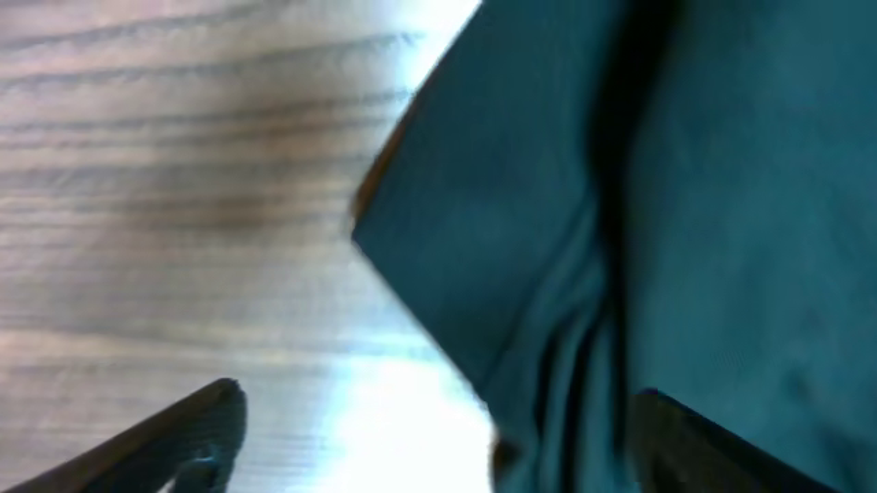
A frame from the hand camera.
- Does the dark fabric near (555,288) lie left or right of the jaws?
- right
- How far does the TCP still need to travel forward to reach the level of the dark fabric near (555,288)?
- 4.7 cm
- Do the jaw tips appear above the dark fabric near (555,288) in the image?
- no
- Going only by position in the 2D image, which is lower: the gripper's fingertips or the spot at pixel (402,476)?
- the spot at pixel (402,476)
